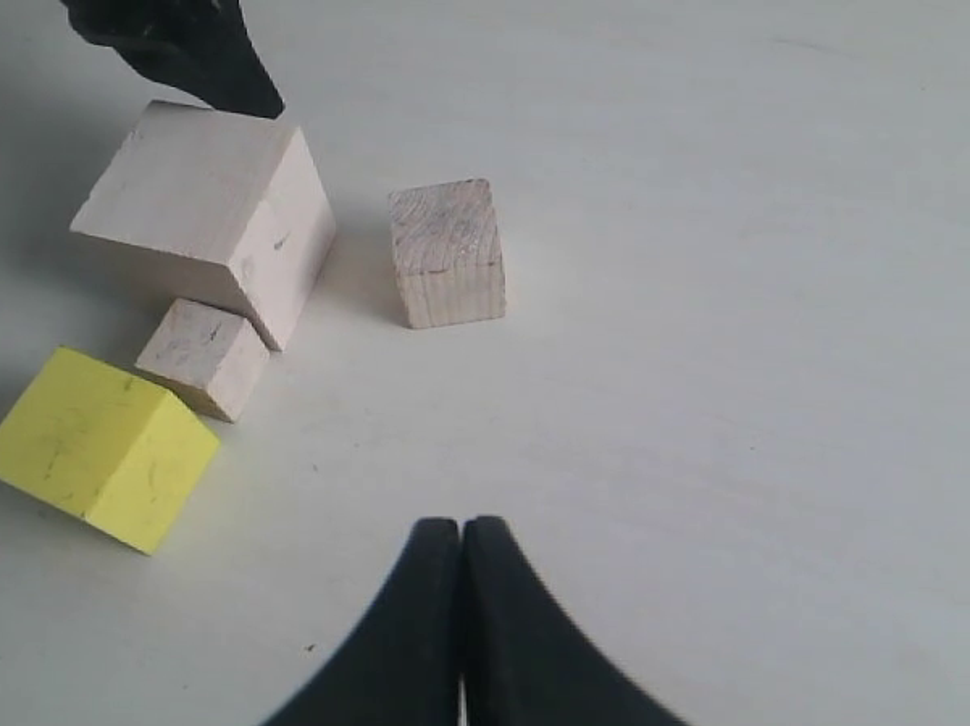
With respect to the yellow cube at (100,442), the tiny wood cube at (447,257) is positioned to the right in the frame.
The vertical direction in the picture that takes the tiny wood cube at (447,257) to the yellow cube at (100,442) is down.
